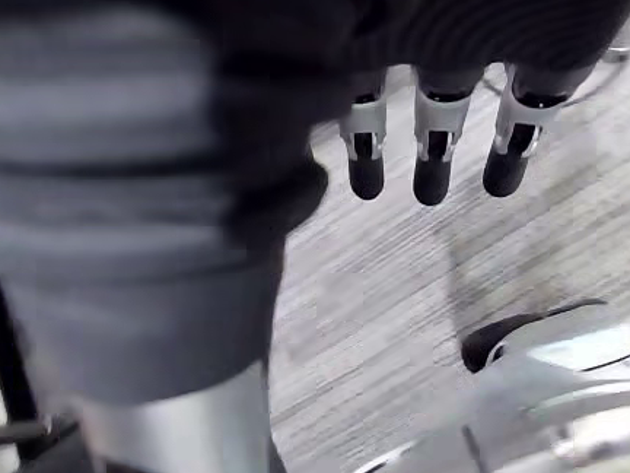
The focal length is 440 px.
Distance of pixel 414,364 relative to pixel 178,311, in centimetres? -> 53.5 cm
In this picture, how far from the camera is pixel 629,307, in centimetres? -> 49.3 cm
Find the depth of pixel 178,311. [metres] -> 0.062 m
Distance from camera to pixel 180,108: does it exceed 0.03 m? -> yes
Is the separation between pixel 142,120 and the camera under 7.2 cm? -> yes
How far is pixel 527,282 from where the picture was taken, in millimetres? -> 538 mm
